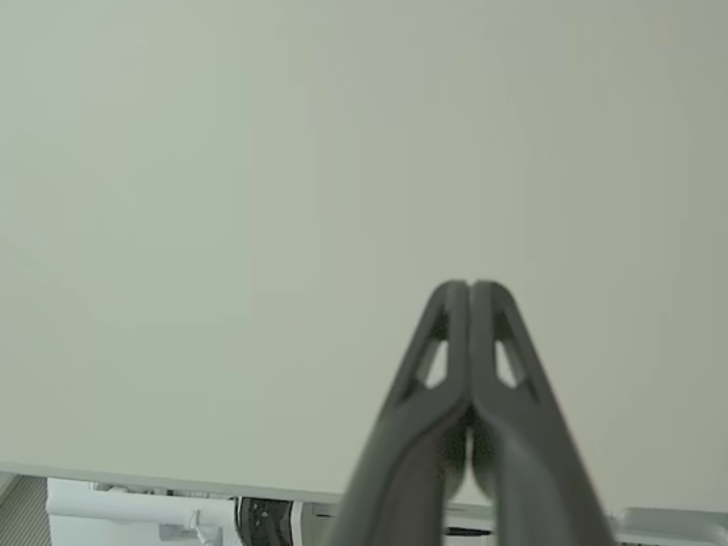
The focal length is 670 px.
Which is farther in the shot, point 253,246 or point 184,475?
point 184,475

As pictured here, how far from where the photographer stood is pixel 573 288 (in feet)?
2.562

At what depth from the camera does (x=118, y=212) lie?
0.823 metres

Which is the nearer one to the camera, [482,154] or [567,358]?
[482,154]

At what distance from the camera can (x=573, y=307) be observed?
0.795 meters

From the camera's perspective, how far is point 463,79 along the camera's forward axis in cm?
67.6

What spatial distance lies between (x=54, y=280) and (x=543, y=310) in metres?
0.608

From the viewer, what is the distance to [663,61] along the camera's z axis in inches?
24.88

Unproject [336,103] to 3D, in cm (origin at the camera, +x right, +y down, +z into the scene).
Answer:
(-2.8, -18.0, 71.3)

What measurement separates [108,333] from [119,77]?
34.4 cm

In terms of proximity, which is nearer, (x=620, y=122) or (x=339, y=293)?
(x=620, y=122)

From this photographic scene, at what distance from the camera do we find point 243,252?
825 mm

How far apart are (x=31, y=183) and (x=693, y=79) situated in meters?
0.743

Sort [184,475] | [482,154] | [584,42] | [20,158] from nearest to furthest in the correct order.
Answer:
1. [584,42]
2. [482,154]
3. [20,158]
4. [184,475]

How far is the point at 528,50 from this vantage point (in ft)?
2.135

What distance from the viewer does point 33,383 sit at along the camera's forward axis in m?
0.983

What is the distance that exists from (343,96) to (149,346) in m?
0.437

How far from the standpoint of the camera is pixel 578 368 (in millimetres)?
839

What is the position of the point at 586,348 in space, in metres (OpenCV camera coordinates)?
(0.286, 0.098, 0.822)

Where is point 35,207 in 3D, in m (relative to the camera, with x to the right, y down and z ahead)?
(-0.378, -0.077, 0.837)

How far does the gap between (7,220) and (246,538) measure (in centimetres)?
66.0

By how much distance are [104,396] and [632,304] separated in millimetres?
724

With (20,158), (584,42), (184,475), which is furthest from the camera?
(184,475)
